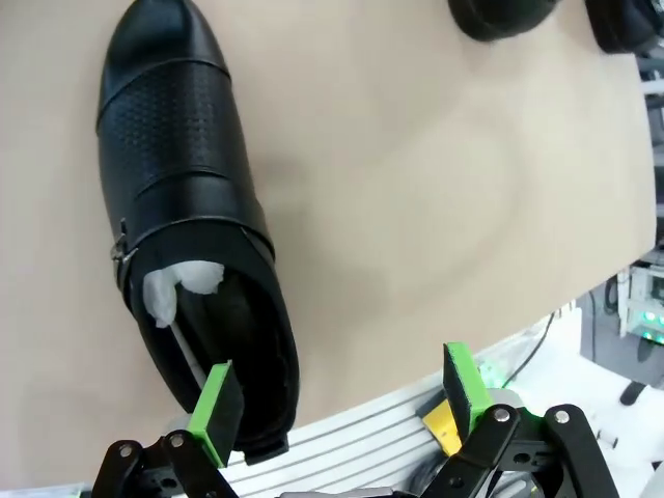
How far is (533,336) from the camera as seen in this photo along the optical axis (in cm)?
50.4

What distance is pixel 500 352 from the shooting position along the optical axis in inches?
19.46

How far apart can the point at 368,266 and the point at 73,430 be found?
10.37 inches

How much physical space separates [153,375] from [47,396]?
0.093 metres

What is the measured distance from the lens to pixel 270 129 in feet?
0.768

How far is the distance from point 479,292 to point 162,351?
256 mm

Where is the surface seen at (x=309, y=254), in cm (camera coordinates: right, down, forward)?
(-1.7, -0.1, 25.6)

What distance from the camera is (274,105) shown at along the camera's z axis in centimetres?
23.2

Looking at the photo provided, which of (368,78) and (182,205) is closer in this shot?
(182,205)

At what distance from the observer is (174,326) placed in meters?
0.178

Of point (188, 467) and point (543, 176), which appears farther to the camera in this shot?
point (543, 176)

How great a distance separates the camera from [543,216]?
324 mm

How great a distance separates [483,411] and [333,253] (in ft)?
0.586

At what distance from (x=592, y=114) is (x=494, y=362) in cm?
35.8

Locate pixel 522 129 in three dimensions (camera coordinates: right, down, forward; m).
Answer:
(0.172, -0.116, 0.302)

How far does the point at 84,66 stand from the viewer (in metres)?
0.185

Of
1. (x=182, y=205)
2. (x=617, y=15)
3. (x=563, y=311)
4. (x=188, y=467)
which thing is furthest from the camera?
(x=563, y=311)

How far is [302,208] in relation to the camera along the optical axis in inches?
9.83

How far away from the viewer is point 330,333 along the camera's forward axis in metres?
0.270

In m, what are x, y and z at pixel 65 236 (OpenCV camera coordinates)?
(-0.174, -0.013, 0.201)

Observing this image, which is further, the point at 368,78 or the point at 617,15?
the point at 617,15

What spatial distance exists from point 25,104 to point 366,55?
24.5 cm

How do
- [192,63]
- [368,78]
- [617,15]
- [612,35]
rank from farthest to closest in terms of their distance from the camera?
[612,35] → [617,15] → [368,78] → [192,63]
